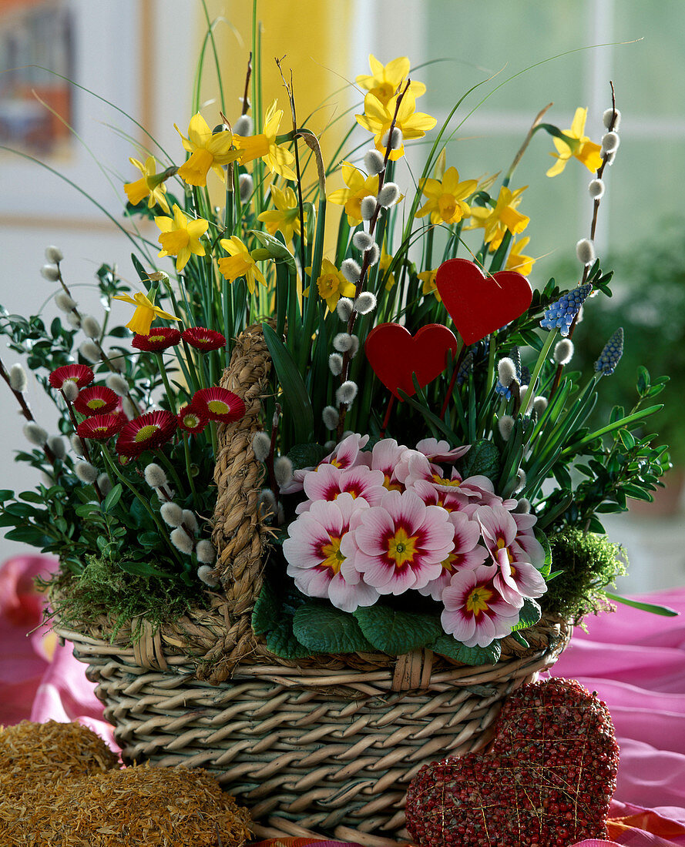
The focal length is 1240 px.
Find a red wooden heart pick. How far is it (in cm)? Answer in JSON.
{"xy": [481, 297], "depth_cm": 80.8}
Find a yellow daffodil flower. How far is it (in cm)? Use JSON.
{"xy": [403, 122], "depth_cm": 81.0}
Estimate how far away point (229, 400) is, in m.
0.759
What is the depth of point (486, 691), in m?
0.801
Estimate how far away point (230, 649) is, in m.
0.765
